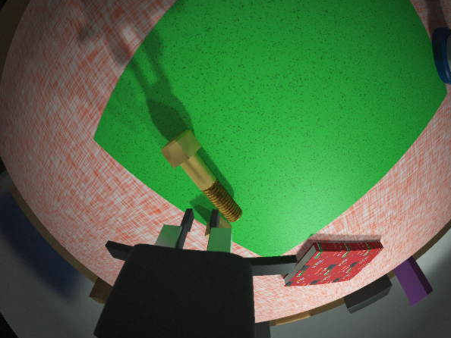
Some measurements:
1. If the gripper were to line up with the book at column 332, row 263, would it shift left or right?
Hmm, right.
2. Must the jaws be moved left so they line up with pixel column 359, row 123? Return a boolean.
False
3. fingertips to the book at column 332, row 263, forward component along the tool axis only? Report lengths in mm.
Roughly 45 mm.
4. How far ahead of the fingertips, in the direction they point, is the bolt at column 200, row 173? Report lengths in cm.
Estimated 3.1 cm.
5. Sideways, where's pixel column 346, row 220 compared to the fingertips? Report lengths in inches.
Estimate: 7.3 in to the right.
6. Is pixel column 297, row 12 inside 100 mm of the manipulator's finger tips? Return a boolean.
False
